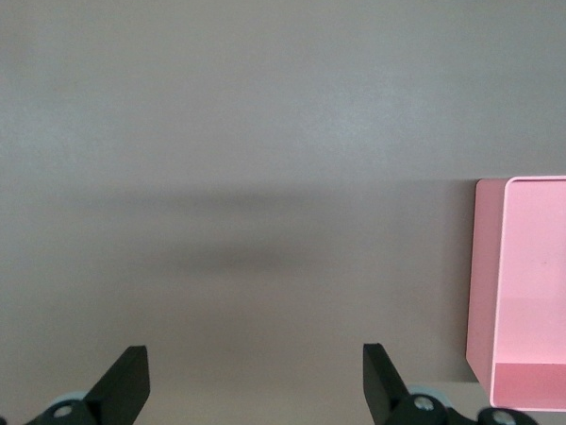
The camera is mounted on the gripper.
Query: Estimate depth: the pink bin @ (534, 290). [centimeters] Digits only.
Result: 56.7
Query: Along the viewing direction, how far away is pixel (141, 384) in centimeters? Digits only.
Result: 14.2
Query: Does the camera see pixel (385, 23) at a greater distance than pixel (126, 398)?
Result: Yes.
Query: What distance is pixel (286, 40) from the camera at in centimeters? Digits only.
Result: 53.5
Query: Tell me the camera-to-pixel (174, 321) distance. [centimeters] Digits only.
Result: 61.4
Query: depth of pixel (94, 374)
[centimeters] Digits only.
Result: 63.9
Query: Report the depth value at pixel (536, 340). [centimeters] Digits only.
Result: 57.9
